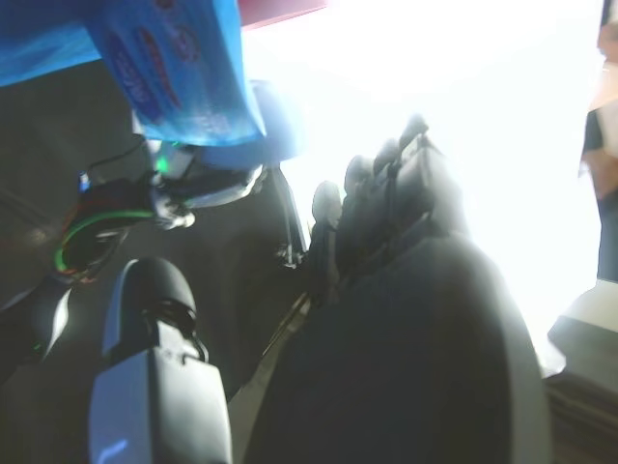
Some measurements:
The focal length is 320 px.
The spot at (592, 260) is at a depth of 486 mm.
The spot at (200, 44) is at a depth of 129 mm.
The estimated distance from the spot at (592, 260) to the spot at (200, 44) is 590 mm.
